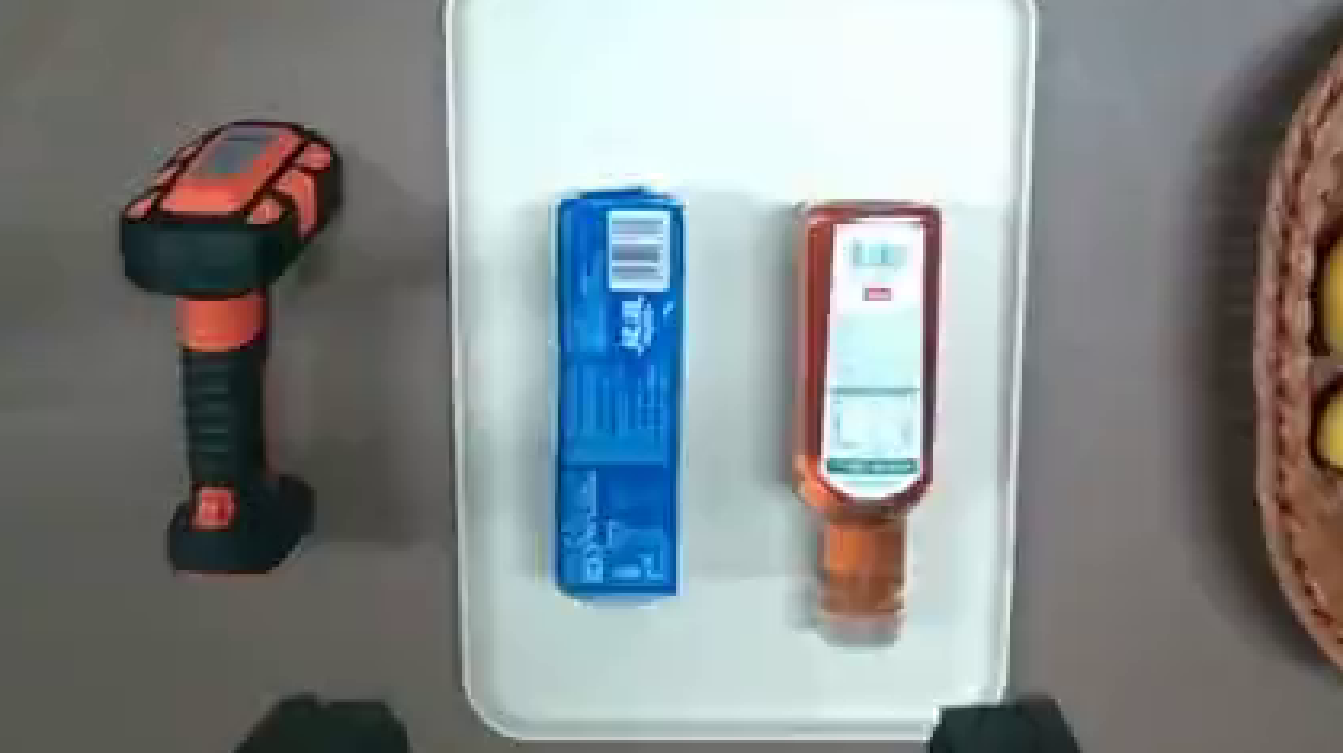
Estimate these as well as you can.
Of the blue cookie pack and the tray near (x=745, y=4), the larger object in real life is the tray.
Which way the blue cookie pack moves to reach the fruit basket near (x=1318, y=520), left or right in the image: right.
If the robot picked up the blue cookie pack, it would carry it to the scanner by moving it to the left in the frame.
